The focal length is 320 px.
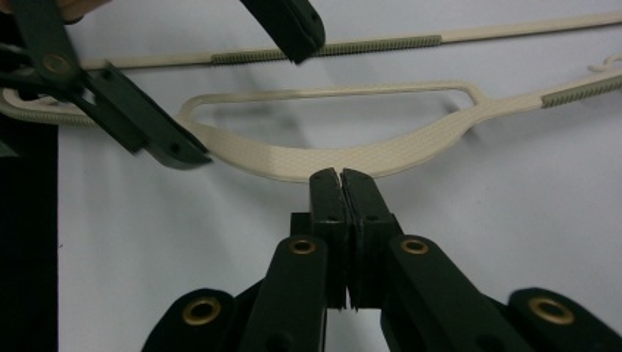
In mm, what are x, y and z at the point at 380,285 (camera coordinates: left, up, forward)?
(-16, -25, 73)

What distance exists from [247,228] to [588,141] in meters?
0.175

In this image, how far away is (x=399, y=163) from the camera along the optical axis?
11.9 cm

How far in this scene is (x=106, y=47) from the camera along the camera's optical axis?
9.15 inches

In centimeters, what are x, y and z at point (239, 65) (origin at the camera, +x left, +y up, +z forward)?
(4.6, 7.3, 20.9)

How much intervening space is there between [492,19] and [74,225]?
10.93 inches

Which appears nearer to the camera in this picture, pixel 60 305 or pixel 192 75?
pixel 60 305

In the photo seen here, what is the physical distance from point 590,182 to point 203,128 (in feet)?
0.587

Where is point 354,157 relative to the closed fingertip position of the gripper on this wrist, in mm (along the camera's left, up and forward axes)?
(-8, 13, 8)

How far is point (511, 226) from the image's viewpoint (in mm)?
141

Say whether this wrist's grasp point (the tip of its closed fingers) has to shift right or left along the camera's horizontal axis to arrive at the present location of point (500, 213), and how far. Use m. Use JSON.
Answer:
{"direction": "right", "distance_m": 0.078}

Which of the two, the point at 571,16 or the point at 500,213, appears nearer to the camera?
the point at 500,213

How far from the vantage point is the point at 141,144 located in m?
0.092

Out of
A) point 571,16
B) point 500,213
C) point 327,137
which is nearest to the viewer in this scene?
point 500,213

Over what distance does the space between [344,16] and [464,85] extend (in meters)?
0.100

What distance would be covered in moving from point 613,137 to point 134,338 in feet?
0.797

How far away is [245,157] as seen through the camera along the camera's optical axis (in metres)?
0.124

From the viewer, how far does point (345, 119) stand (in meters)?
0.180

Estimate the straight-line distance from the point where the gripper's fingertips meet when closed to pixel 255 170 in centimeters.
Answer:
3.2

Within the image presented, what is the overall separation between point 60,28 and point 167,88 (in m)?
0.114

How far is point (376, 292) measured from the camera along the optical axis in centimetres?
7.4

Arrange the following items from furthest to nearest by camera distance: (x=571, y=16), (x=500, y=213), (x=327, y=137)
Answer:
(x=571, y=16) > (x=327, y=137) > (x=500, y=213)

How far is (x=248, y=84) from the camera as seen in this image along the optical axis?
200 millimetres

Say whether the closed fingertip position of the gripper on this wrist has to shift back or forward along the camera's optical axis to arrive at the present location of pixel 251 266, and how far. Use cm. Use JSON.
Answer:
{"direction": "forward", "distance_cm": 3.0}

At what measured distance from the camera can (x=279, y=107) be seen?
0.617 feet

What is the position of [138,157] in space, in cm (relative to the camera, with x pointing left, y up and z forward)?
(9.6, 1.0, 17.8)
